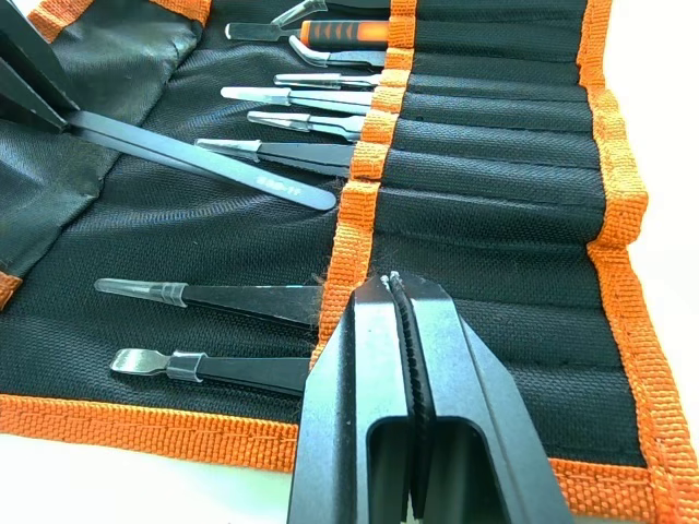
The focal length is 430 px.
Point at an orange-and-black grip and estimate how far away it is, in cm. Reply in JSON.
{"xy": [333, 35], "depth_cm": 15.8}
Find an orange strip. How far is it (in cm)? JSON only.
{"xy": [663, 433], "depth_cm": 8.4}
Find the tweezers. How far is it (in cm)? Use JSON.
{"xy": [37, 93], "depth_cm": 11.9}
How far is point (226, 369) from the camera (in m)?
0.10
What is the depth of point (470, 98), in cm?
13.9
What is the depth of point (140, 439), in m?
0.09
